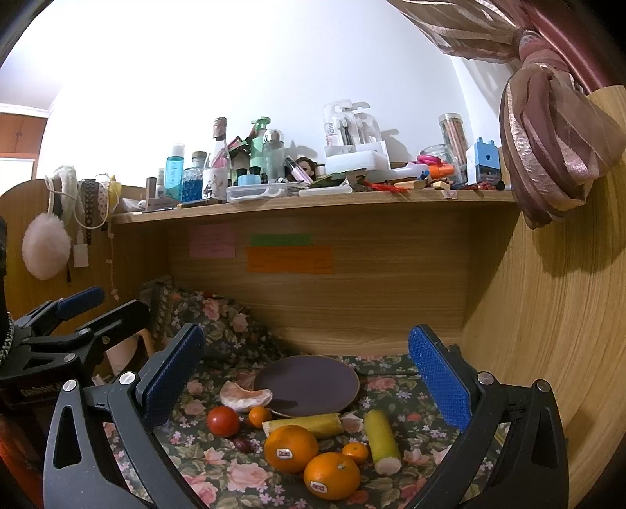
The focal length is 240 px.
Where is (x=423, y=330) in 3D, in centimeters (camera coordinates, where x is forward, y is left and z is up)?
(9.5, -5.2, -3.1)

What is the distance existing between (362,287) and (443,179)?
30.0 cm

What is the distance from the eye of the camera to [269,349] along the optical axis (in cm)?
52.7

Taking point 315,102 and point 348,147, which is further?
point 315,102

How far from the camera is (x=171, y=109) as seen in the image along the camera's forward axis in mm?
583

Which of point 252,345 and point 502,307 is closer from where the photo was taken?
point 502,307

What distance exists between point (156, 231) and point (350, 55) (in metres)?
0.705

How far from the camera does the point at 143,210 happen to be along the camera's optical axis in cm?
41.9

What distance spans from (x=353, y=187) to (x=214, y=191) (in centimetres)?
22.2

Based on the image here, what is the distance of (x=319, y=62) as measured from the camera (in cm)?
47.7

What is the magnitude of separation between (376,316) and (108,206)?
0.626 m

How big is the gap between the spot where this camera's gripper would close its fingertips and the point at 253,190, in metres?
0.239

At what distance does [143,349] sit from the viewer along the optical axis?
0.406 m

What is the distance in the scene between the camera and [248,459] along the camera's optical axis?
232mm

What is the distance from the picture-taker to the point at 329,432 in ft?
0.902

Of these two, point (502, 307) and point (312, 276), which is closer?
point (502, 307)

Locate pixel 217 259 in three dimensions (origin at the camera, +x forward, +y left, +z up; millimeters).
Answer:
(591, 228, 1)

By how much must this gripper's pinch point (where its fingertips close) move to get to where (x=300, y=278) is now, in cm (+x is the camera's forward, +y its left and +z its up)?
(42.0, 1.5, -0.7)

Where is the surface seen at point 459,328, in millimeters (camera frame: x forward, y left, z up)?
(474, -360, -162)

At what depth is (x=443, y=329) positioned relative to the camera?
48.5cm

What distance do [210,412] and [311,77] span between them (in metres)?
0.733

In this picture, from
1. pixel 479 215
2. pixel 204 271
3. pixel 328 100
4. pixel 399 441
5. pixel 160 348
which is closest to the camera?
pixel 399 441

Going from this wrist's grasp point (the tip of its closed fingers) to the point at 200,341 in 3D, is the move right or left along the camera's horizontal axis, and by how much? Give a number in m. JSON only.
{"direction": "left", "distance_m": 0.048}

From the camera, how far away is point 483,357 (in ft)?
1.119

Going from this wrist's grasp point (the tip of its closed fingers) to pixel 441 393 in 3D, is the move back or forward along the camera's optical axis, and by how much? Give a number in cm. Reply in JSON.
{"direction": "back", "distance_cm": 6.0}

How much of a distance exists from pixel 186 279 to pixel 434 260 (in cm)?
63.8

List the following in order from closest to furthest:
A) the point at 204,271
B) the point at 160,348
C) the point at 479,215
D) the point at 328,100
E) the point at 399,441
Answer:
the point at 399,441 < the point at 479,215 < the point at 160,348 < the point at 328,100 < the point at 204,271
